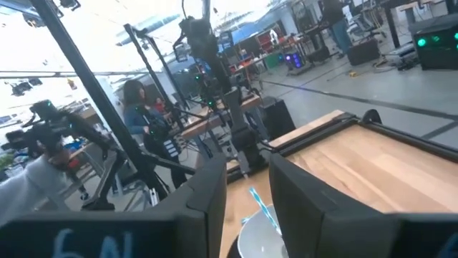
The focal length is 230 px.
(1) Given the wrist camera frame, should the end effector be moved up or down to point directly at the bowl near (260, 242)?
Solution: down
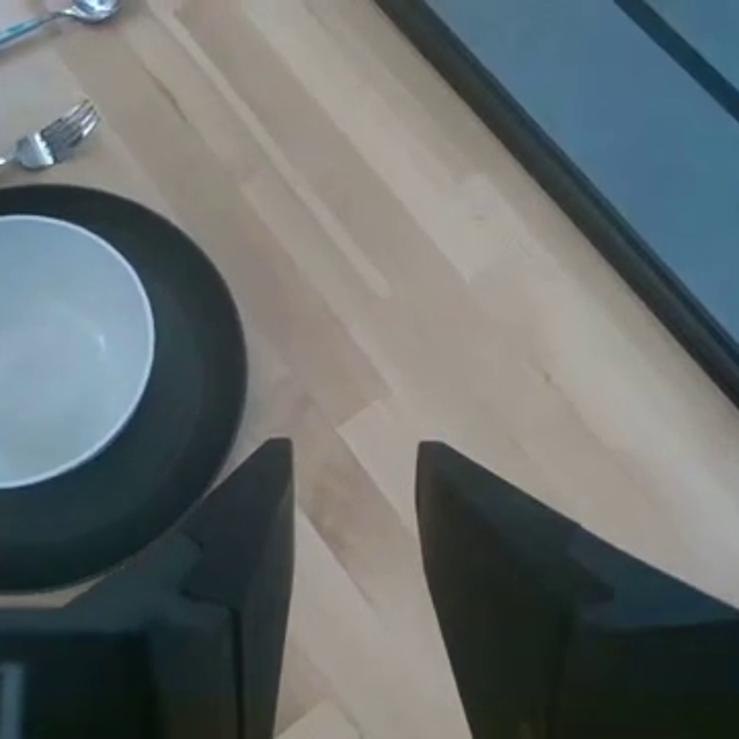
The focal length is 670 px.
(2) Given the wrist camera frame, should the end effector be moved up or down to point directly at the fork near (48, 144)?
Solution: up
